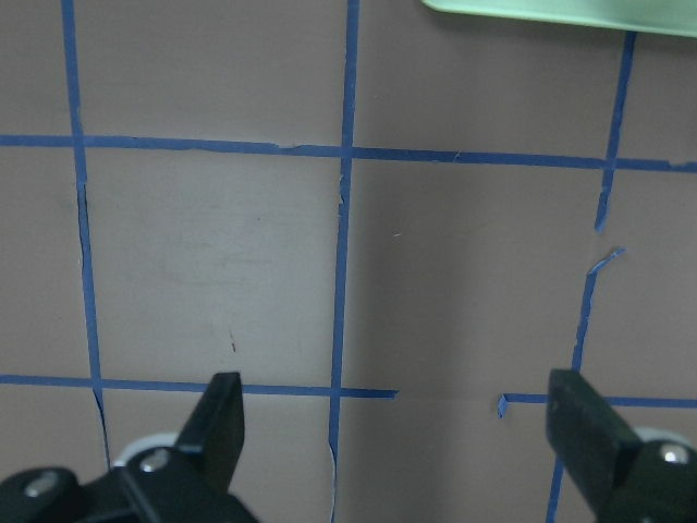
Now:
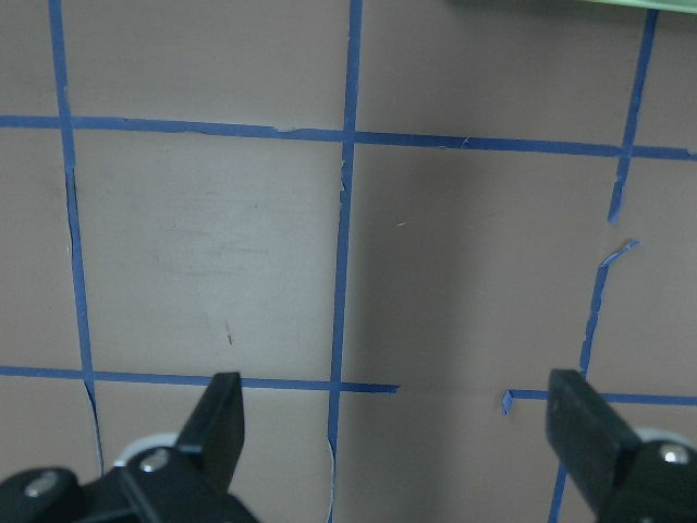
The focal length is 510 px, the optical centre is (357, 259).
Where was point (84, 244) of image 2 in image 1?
[94, 257]
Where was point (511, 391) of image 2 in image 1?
[506, 395]
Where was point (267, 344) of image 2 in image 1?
[269, 352]
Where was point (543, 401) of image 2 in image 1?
[539, 404]
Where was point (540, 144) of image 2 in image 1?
[528, 157]
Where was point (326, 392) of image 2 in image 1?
[326, 398]
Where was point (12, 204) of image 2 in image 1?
[26, 219]
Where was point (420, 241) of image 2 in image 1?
[416, 251]
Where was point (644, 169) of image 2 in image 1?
[627, 180]
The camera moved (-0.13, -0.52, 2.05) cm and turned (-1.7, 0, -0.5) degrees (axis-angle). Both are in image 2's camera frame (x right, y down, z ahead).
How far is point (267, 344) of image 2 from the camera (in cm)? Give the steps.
Match in image 1: (269, 352)
Lens distortion: small
With the camera's turn undone = (269, 352) rotated by (1.7, 0, 0.5) degrees = (269, 336)
Disparity in y = 336 − 344 = -8 px, too small to triangulate
Depth by eye ≈ 48.1 cm
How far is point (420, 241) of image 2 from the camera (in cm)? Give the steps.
Match in image 1: (416, 251)
Lens distortion: small
With the camera's turn undone = (416, 251) rotated by (1.7, 0, 0.5) degrees = (416, 236)
Disparity in y = 236 − 241 = -5 px, too small to triangulate
Depth by eye ≈ 45.7 cm
